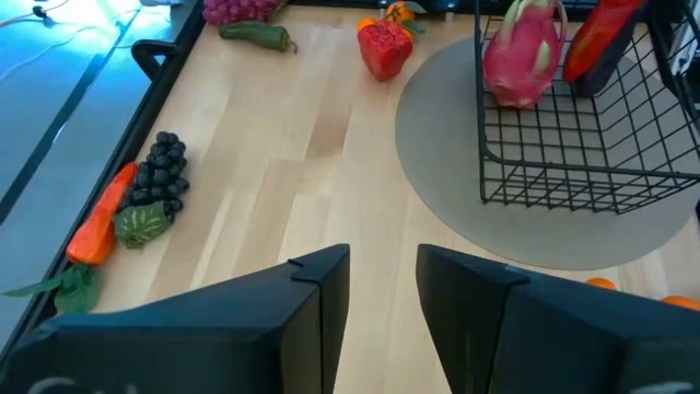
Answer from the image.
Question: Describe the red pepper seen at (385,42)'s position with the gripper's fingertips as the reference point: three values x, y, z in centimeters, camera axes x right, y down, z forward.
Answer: (3.3, -23.1, 36.4)

